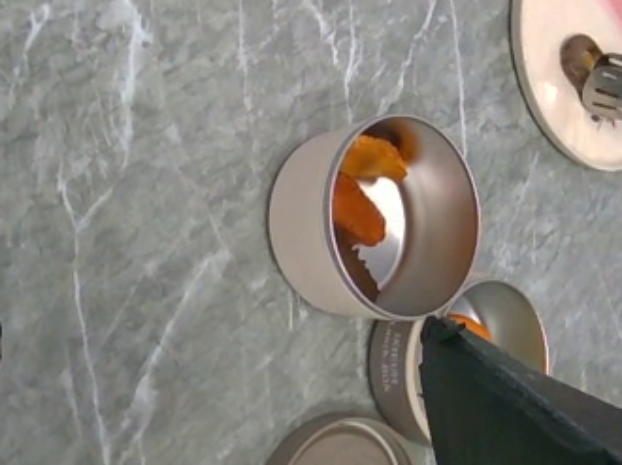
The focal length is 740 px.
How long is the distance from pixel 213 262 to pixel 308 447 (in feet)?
0.40

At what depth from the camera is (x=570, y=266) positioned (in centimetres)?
61.1

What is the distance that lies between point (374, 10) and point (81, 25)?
0.674 ft

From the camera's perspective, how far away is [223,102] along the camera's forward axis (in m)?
0.42

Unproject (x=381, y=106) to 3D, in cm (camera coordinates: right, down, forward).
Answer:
(4.6, -8.3, 49.7)

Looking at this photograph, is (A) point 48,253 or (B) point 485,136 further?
(B) point 485,136

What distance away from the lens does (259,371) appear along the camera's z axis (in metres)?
0.43

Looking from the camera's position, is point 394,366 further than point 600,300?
No

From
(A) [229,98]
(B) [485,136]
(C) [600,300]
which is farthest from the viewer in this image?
(C) [600,300]

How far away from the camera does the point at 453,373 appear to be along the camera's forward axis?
129mm

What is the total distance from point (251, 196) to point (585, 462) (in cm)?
35.8

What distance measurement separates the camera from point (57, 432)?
354mm

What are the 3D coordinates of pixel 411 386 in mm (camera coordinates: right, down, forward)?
(59, 92, 447)

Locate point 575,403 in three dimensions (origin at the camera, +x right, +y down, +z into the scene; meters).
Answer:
(0.035, 0.023, 0.101)

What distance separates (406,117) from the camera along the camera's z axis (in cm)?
42.2

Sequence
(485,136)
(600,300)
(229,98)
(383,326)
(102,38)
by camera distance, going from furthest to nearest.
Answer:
(600,300) > (485,136) > (383,326) > (229,98) > (102,38)

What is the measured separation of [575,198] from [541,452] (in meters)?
0.56

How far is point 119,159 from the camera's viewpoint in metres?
0.38

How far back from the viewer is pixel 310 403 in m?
0.45

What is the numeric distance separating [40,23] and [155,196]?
10.6 centimetres

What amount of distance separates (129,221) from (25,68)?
0.304 ft

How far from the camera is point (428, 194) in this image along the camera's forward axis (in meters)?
0.47

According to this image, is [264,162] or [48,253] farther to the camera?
[264,162]
